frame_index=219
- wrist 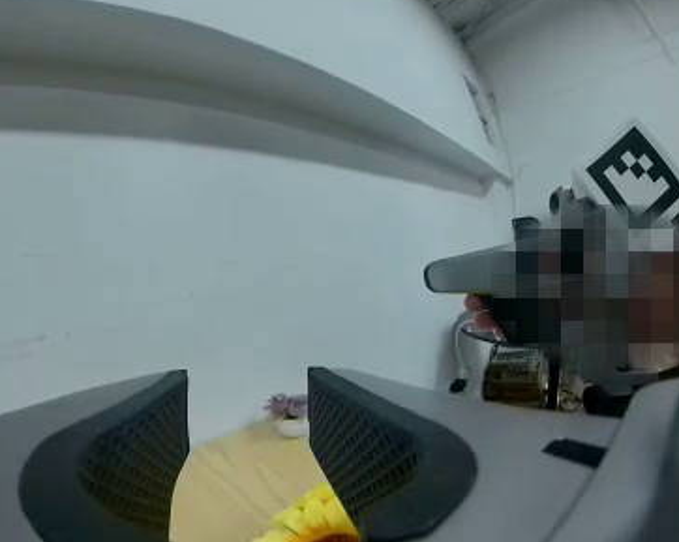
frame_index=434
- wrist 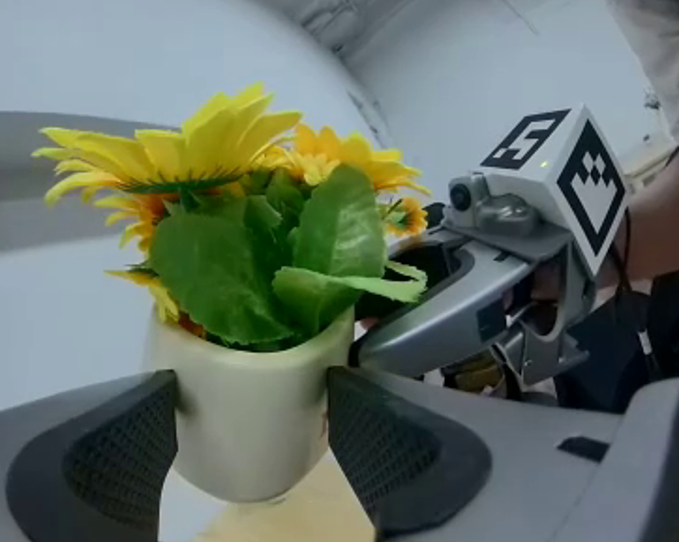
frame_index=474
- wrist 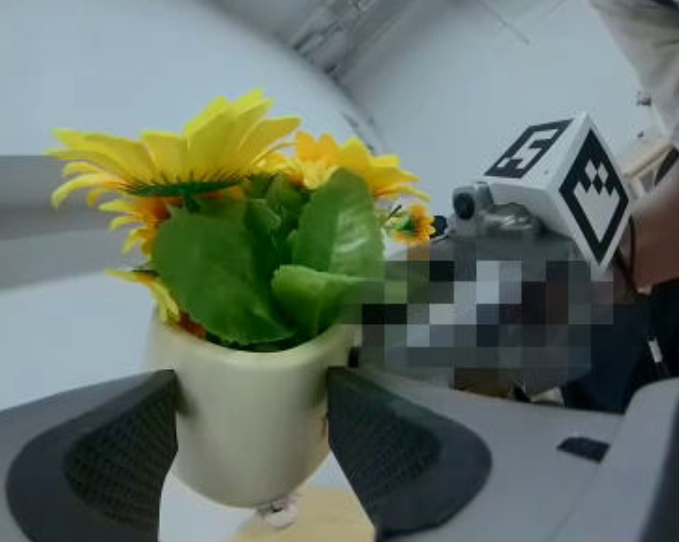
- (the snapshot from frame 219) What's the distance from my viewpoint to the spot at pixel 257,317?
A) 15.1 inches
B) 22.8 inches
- B
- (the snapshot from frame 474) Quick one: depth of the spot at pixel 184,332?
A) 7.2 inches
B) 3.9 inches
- B
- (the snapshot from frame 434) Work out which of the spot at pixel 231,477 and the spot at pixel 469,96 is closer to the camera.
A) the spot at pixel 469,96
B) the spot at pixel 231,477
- B
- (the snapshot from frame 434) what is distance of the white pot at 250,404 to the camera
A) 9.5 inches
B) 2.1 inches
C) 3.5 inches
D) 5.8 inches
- C
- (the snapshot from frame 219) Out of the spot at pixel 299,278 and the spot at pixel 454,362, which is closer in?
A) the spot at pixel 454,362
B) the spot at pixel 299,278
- B
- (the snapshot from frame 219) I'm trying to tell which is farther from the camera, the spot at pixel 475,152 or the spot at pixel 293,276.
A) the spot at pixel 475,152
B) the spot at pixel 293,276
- A
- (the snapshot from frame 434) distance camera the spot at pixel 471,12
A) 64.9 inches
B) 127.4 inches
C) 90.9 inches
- C
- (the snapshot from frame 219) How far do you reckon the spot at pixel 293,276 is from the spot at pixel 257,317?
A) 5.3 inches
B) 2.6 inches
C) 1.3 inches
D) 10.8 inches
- A
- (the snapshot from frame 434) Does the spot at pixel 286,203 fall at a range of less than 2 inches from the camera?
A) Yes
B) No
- B
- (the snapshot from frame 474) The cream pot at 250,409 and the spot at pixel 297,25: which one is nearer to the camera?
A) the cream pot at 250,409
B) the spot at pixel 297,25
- A
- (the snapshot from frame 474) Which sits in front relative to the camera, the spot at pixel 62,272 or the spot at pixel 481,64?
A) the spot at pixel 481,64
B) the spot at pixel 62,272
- B
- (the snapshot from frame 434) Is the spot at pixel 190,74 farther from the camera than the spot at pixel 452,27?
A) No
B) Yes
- A
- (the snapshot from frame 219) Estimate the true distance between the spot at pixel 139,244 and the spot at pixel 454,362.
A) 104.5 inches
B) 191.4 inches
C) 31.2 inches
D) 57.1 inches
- D
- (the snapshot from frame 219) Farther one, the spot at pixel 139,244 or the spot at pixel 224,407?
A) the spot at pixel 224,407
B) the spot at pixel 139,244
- A
